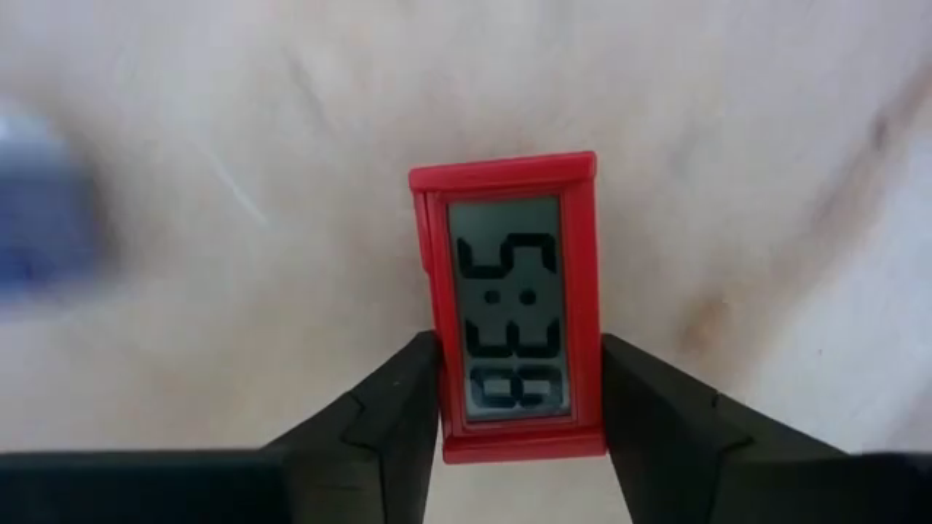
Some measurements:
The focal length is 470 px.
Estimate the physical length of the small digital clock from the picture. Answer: 0.059 meters
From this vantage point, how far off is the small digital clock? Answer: 0.091 meters
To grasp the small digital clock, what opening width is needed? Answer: 0.032 meters
